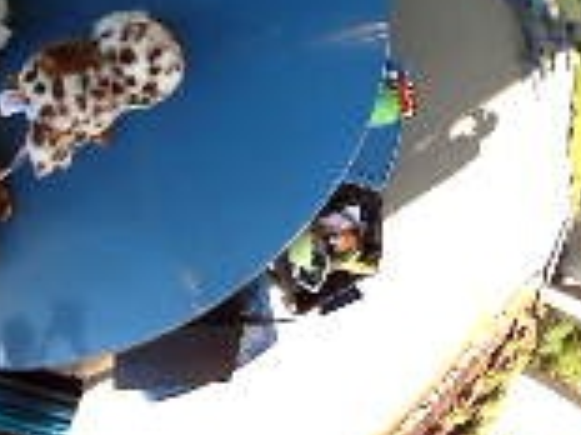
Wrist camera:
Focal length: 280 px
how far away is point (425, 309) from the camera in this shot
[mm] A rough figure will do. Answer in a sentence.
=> That's 2726mm.
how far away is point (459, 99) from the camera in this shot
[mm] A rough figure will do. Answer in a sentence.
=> That's 2111mm.
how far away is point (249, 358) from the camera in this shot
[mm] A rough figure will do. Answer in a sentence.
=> That's 821mm.
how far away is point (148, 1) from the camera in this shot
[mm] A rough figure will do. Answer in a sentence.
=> That's 234mm.
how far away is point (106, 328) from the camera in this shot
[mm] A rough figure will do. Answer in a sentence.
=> That's 286mm.
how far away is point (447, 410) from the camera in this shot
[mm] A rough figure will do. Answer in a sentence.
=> That's 4455mm.
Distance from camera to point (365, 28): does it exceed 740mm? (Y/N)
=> N
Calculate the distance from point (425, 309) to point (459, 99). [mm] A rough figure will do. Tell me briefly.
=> Roughly 2004mm in a straight line.
